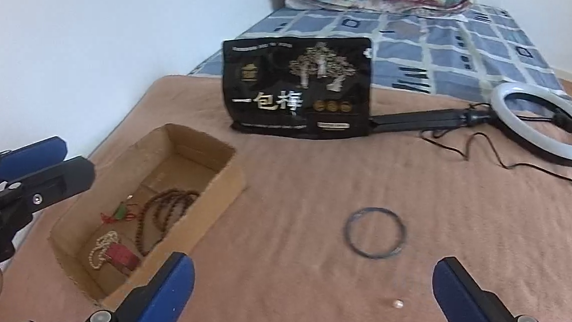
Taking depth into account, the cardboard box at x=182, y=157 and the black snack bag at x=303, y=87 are 8.8 inches apart.
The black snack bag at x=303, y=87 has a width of 6.2 inches.
